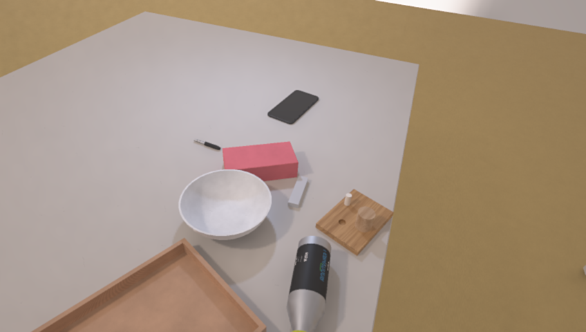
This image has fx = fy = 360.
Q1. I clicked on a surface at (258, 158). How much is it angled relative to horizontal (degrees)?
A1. 0

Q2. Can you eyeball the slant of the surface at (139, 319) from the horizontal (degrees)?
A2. 0

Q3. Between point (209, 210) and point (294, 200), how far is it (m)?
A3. 0.159

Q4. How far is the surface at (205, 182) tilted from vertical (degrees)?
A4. 25

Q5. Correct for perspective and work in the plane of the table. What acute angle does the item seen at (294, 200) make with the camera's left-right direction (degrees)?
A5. 74

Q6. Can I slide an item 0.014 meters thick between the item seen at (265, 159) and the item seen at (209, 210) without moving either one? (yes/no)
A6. No

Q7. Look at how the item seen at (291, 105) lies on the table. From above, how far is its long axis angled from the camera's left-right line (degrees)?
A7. 60

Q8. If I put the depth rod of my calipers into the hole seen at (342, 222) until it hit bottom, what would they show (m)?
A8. 0.005

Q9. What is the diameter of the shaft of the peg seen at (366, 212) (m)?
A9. 0.030

